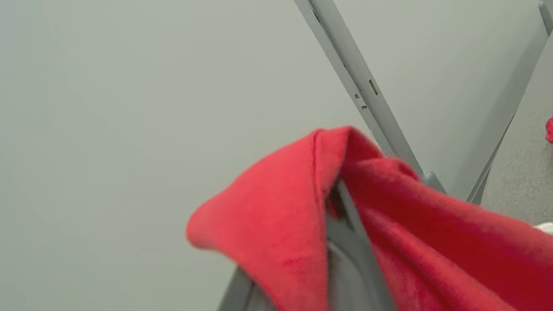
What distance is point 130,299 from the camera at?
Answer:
Point 130,299 sits about 49.8 centimeters away.
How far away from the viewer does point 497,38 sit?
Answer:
About 110.2 centimeters from the camera.
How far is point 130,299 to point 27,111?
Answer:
~25.2 centimeters
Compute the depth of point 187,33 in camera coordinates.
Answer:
That's 54.9 centimeters.
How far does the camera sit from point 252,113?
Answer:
Somewhere near 61.7 centimeters.
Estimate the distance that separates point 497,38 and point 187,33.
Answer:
About 96.6 centimeters.
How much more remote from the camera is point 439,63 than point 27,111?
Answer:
My estimate is 49.7 centimeters.
